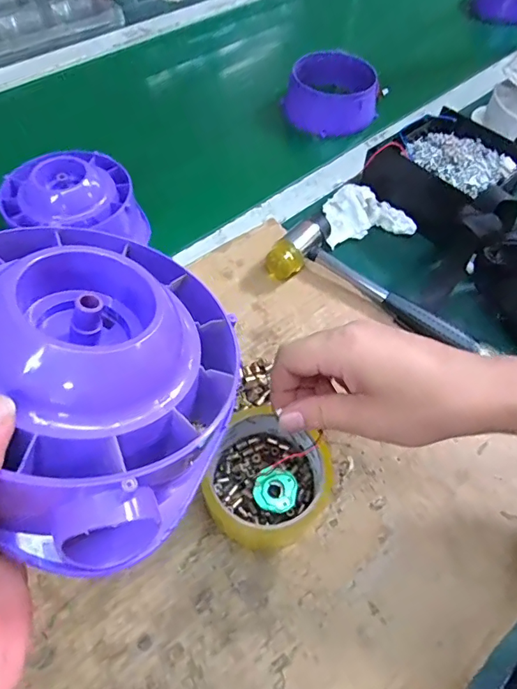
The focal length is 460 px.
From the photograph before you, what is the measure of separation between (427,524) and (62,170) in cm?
46.3

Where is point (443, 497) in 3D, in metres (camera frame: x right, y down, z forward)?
(0.142, 0.118, 0.357)

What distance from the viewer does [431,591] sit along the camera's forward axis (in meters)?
0.318

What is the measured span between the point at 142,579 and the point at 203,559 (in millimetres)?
43

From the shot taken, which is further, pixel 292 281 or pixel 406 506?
pixel 292 281

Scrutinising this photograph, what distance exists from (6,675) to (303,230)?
0.408 m

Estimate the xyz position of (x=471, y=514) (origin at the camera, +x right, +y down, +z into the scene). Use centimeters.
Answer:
(16.1, 12.9, 35.2)

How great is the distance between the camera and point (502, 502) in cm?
35.7

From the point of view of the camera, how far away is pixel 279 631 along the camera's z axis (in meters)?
0.305

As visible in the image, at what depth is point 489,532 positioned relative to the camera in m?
0.344

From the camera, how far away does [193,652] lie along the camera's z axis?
0.296 meters

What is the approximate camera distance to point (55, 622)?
30.1 centimetres

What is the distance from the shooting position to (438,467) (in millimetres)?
369

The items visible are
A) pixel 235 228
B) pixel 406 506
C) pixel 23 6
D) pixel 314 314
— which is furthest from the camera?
pixel 23 6

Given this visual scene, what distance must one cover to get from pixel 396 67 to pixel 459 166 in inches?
27.11

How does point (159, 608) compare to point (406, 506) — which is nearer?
point (159, 608)

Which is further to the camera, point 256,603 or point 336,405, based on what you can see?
point 256,603

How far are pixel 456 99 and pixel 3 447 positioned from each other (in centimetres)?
75.6

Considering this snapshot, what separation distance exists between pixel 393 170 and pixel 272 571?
0.423 metres

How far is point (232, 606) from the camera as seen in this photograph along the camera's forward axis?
312 millimetres

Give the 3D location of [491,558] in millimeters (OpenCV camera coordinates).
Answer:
(167, 154, 334)

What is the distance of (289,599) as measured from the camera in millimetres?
316

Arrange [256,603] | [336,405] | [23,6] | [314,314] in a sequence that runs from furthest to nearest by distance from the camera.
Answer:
[23,6] > [314,314] > [256,603] > [336,405]
